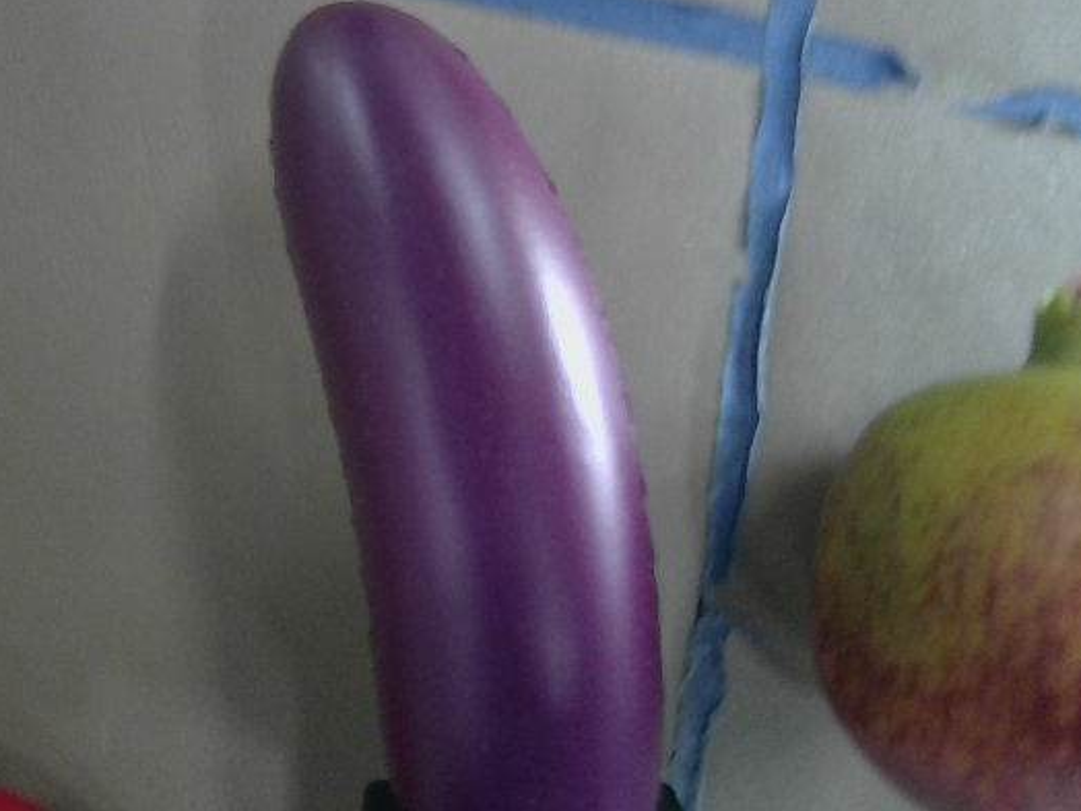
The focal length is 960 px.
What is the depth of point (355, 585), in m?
0.174
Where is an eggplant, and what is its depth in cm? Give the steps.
Location: (459, 327)
Opposite edges: (337, 438), (622, 382)
Apparent size = √((622 − 337)² + (438 − 382)²) = 290 px
Physical size ≈ 3.7 cm
Depth = focal length × physical size ÷ apparent size = 960 × 3.7 ÷ 290 = 12.2 cm
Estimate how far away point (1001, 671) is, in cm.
13.3
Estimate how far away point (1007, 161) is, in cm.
20.0
